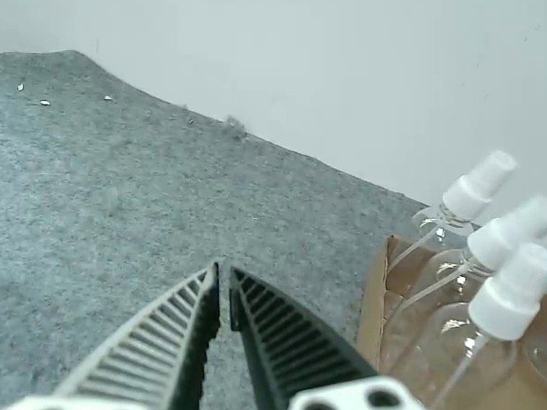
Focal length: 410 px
Of the surface at (442, 366) and the surface at (254, 46), is the latter farther from the camera? Answer yes or no.
Answer: yes
Find the real distance, not the image one, between the surface at (442, 366) and the surface at (173, 160). [cm]
Answer: 24.3 centimeters
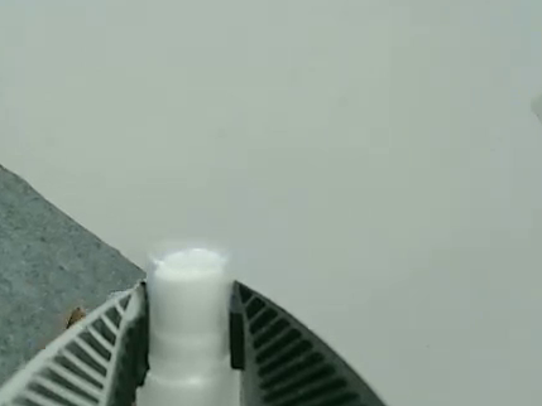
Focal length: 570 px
Of the surface at (27, 274) and the surface at (457, 144), is the latter farther from the camera? Answer yes or no.
Answer: yes
Find the real distance, not the image one, between the surface at (500, 233) and the surface at (269, 24). [cm]
Answer: 30.1 centimeters
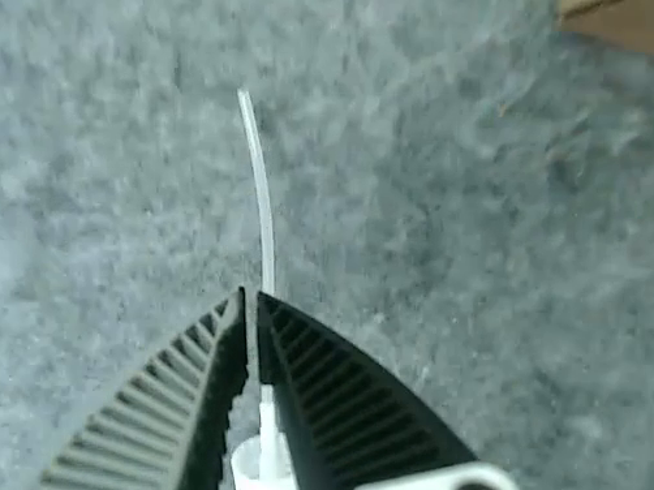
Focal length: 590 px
Find the real distance, not the image one, between the surface at (515, 375) and the surface at (541, 81). [cm]
Answer: 8.3 centimeters
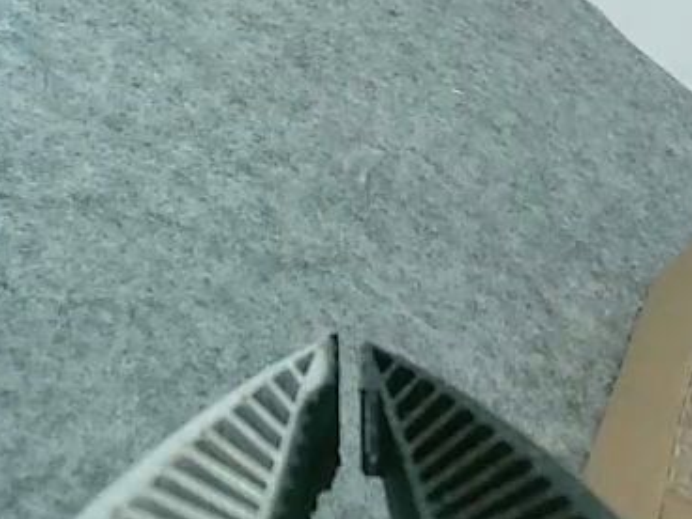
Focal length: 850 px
Find the real distance, not the image one, between the surface at (83, 204) and the surface at (365, 179). [cm]
Answer: 10.4 centimeters
